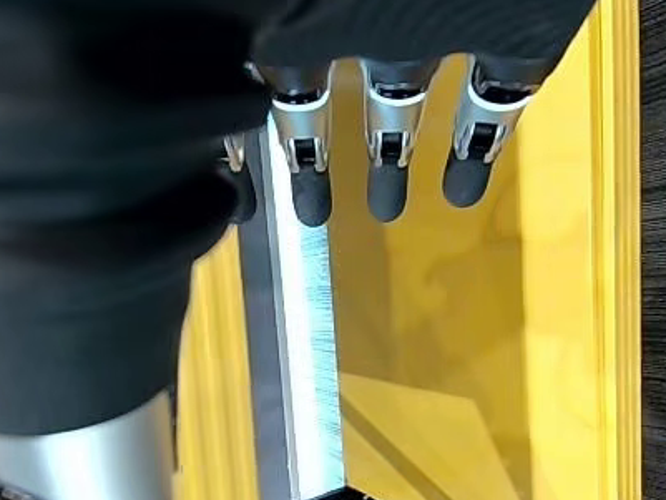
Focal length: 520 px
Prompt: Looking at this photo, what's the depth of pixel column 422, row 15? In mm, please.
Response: 72 mm.

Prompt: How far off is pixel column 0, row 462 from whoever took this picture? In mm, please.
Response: 74 mm.

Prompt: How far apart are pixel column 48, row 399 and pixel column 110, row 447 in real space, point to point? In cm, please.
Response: 1.2 cm.

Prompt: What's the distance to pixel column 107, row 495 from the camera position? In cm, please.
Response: 7.6 cm.

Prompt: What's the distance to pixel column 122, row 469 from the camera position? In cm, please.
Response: 7.6 cm.

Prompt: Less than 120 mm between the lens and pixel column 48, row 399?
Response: Yes.

